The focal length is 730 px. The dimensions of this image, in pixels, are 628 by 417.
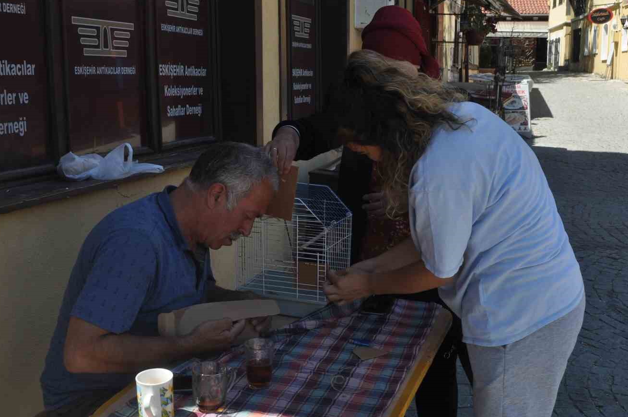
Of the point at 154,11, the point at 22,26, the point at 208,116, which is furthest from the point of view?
the point at 208,116

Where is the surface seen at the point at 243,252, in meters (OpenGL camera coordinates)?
(-0.34, -0.21, -3.56)

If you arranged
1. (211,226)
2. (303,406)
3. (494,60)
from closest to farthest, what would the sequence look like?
(303,406), (211,226), (494,60)

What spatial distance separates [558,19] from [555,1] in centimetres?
142

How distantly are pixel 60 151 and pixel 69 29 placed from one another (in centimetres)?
53

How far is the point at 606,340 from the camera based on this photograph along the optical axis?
182 inches

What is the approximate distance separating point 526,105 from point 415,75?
12387mm

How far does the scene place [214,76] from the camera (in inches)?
179

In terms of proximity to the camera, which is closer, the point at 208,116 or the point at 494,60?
the point at 208,116

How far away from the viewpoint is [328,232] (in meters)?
3.36

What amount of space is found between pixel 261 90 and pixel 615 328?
109 inches

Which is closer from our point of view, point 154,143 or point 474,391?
point 474,391

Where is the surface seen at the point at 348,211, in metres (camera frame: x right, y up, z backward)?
(0.15, -0.01, -3.25)

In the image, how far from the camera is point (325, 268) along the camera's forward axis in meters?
3.11

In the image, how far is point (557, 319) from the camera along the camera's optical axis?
6.60 ft

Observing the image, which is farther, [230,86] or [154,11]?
[230,86]

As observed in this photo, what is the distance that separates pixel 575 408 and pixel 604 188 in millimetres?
6394

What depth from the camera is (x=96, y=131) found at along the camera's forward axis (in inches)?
131

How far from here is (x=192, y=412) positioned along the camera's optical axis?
71.8 inches

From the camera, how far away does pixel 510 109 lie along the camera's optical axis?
44.1 ft

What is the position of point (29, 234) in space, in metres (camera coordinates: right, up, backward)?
(-1.00, -0.09, -2.59)

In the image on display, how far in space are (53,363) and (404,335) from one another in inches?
43.3

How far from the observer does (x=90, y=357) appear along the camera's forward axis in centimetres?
194
